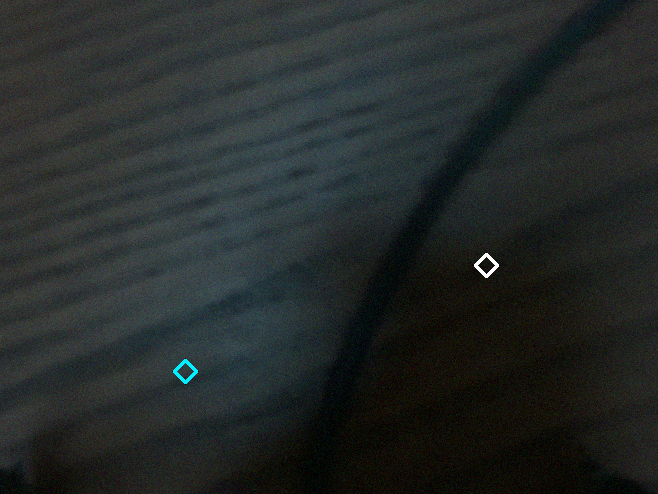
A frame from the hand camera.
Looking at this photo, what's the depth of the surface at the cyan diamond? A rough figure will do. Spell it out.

ten centimetres

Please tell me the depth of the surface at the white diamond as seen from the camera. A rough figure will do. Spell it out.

ten centimetres

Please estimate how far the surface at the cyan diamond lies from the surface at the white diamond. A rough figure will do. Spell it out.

five centimetres

